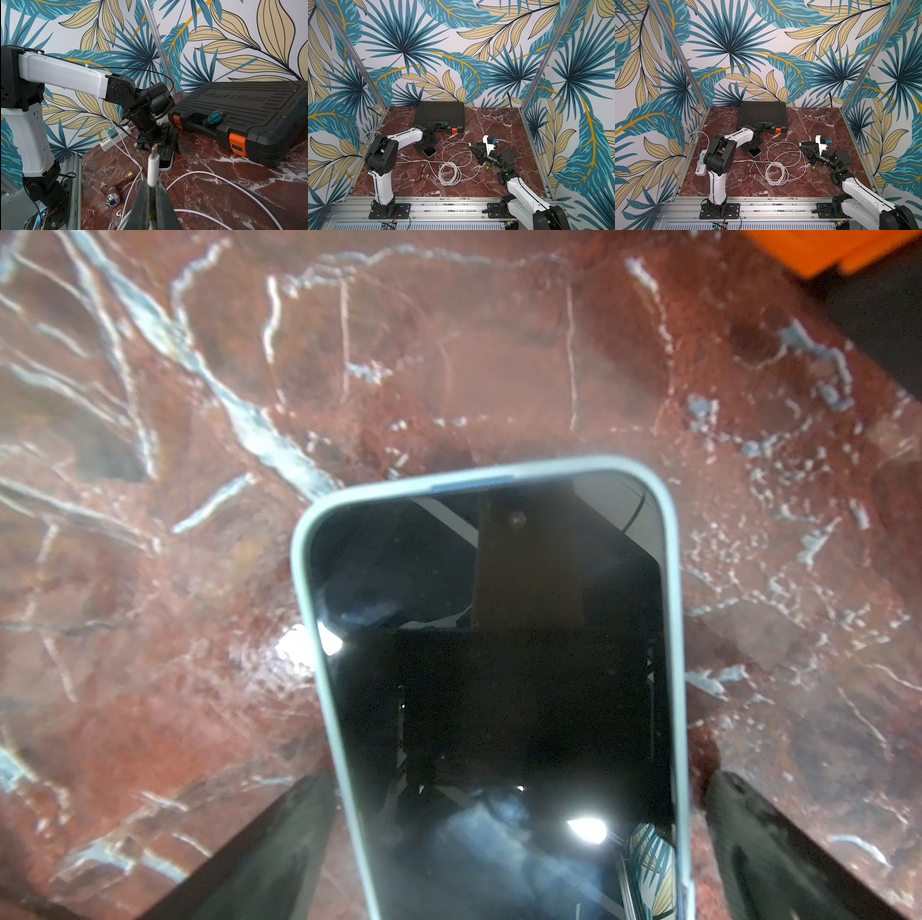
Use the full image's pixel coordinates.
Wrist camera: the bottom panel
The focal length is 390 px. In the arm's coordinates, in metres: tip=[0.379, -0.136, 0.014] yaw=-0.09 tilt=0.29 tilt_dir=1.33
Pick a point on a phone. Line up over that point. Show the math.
Phone: at (491, 655)
Spot straight below the gripper: (517, 789)
Error right in the image ≈ -0.006 m
Error up in the image ≈ 0.033 m
Image right, in the arm's axes = (cos(yaw), sin(yaw)) = (cos(-0.09), sin(-0.09)) = (0.996, -0.090)
Image up, in the arm's axes = (-sin(yaw), cos(yaw)) = (0.090, 0.996)
Move = error right × image right + error up × image up = -0.006 × (0.996, -0.090) + 0.033 × (0.090, 0.996) = (-0.003, 0.033) m
Goal = tip + move = (0.379, -0.136) + (-0.003, 0.033) = (0.376, -0.103) m
Length of the move = √((-0.003)² + 0.033²) = 0.033 m
Already lined up (within 0.02 m)? 0.033 ≥ 0.02, so no
